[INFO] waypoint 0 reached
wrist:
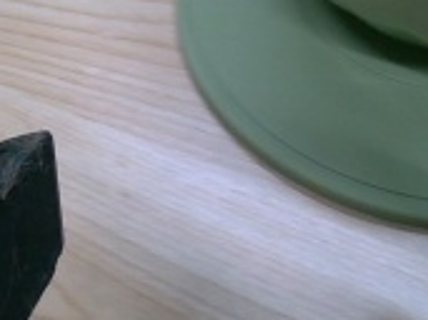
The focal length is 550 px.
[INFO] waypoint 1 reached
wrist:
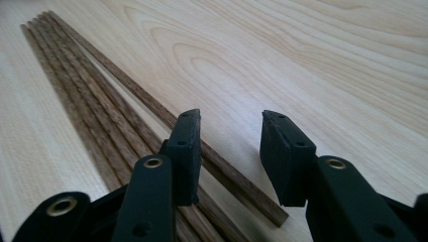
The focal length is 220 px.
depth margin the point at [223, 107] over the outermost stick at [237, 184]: 24 mm
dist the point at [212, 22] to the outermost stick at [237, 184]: 129 mm
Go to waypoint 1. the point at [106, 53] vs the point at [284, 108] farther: The point at [106, 53]
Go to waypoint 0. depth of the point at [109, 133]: 151 mm
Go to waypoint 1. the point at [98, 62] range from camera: 160 mm
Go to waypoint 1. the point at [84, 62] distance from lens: 160 mm
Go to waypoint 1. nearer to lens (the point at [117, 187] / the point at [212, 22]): The point at [117, 187]
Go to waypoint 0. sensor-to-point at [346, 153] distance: 137 mm
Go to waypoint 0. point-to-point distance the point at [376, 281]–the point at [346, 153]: 32 mm
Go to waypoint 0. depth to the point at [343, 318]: 120 mm
